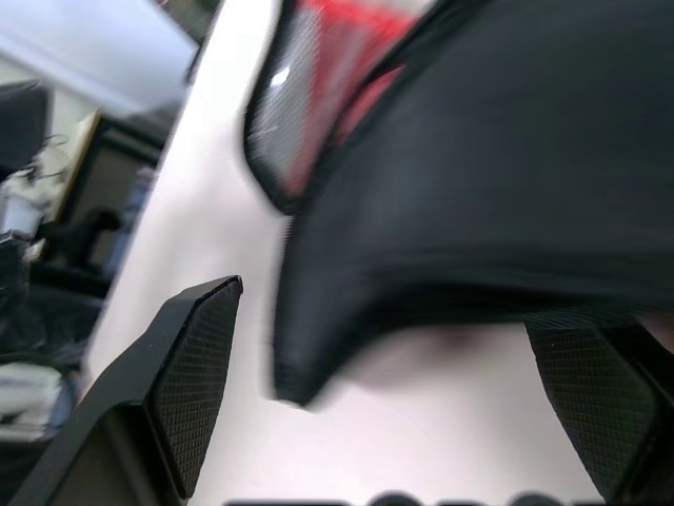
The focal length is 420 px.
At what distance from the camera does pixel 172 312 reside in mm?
78

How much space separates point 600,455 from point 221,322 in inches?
2.95

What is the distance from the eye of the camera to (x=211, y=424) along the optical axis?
8.0 cm

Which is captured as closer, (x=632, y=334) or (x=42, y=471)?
(x=42, y=471)

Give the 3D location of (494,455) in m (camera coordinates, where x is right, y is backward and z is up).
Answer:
(0.048, -0.124, -0.060)

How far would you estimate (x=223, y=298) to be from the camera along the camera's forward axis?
0.091 m

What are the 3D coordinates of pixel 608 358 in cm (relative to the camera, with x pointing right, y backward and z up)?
(4.6, -6.9, -1.7)

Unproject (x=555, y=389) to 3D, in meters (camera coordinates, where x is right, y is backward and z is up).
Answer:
(0.046, -0.085, -0.028)

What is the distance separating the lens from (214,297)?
0.279 feet

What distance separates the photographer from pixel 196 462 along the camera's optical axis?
7.2 cm

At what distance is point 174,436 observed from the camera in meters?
0.064

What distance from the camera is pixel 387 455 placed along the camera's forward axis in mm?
156

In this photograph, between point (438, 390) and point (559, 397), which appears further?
point (438, 390)

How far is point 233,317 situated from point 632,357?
79 millimetres

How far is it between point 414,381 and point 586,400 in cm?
8.5

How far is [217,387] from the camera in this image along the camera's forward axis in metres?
0.083

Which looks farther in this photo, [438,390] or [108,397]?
[438,390]

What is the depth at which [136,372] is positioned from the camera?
6.3 centimetres

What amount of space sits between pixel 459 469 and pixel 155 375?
0.110 metres

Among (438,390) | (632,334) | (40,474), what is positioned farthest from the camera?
(438,390)

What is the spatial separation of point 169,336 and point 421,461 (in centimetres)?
11.2

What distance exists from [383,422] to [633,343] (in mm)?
108

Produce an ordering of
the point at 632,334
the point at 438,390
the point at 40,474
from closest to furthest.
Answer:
the point at 40,474 → the point at 632,334 → the point at 438,390
